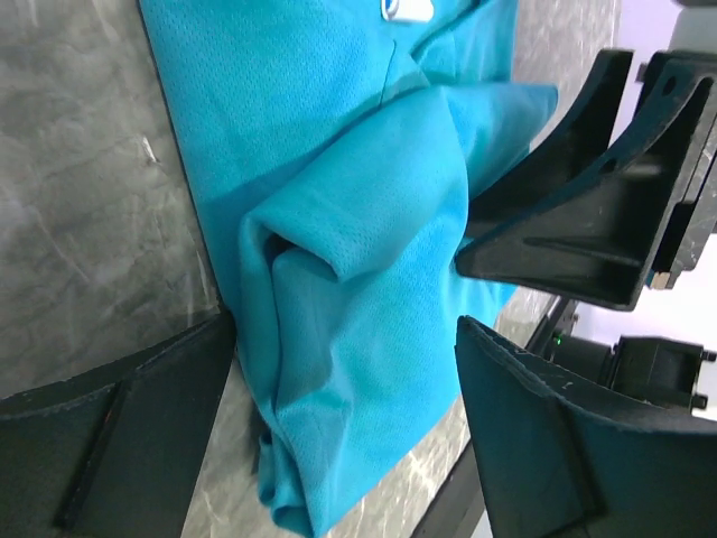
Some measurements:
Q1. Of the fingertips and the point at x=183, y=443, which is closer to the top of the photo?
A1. the fingertips

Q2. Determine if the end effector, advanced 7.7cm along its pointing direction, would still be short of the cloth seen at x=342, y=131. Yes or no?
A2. no

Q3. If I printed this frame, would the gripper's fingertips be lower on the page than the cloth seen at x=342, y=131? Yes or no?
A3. yes

